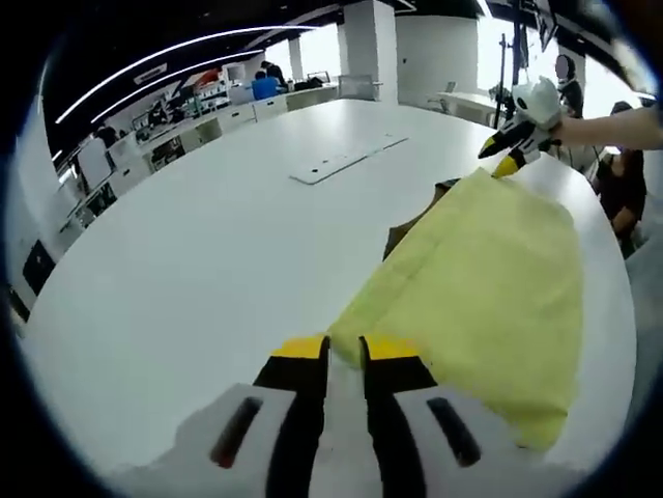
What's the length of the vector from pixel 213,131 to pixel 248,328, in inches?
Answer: 91.5 inches
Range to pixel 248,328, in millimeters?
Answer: 151 millimeters
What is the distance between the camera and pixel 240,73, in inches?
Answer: 134.3 inches
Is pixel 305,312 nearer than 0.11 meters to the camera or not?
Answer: nope
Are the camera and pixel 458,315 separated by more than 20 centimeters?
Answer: nope
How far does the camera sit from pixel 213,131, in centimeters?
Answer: 172.1 centimeters
